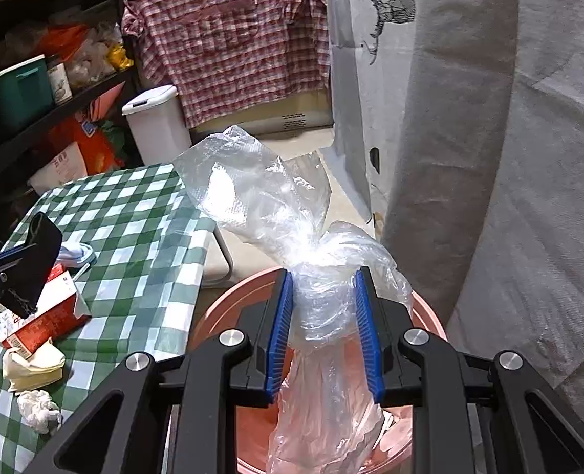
### how far between the point at (572,288) and the pink bin located at (220,313)
A. 76 mm
B. 157 mm
C. 680 mm
D. 327 mm
D

### is the pink bin located at (220,313) behind the point at (572,288) depth-wise
A. No
B. Yes
B

### How far from the camera would you say the point at (339,44) is?
A. 530 mm
B. 745 mm
B

